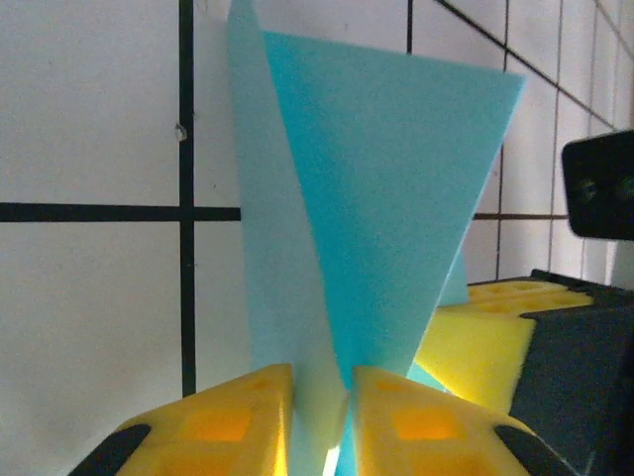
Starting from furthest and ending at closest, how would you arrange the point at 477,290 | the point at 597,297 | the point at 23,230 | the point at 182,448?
1. the point at 477,290
2. the point at 597,297
3. the point at 23,230
4. the point at 182,448

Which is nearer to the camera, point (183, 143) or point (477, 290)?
point (183, 143)

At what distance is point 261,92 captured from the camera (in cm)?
11.3

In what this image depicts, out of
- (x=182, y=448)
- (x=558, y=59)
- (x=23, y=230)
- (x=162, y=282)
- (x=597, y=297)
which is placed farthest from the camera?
(x=558, y=59)

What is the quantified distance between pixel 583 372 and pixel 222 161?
0.412ft

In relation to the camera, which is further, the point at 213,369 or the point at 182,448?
the point at 213,369

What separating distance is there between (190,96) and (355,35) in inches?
2.87

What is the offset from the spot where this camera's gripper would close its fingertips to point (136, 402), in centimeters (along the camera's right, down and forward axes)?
(-4.6, 0.6, 0.3)

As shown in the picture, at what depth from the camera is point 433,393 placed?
0.075 m

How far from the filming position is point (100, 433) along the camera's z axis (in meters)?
0.092

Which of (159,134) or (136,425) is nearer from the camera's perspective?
(136,425)

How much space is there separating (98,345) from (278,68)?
9.0cm

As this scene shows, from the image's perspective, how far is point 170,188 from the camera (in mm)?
100

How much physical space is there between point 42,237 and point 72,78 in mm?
35

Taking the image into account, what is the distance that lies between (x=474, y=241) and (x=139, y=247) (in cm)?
17.9

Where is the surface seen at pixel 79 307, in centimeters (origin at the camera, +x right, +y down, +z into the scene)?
(-5.3, 1.5, 8.8)

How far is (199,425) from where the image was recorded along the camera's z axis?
0.068 m

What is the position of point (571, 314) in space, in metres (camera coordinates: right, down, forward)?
(0.077, 0.022, 0.117)

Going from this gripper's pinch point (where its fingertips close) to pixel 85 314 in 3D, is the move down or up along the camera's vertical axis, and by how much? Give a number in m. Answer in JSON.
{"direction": "up", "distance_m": 0.017}

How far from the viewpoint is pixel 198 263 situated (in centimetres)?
10.7

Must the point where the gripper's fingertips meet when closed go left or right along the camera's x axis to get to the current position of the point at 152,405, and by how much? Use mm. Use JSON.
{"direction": "left", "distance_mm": 43}

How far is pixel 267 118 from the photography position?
11.5 centimetres

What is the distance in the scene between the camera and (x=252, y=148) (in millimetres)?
114

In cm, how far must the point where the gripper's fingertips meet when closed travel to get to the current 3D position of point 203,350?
3.6

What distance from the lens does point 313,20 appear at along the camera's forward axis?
0.129 m

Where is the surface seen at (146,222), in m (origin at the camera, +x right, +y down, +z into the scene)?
(-0.042, -0.004, 0.097)
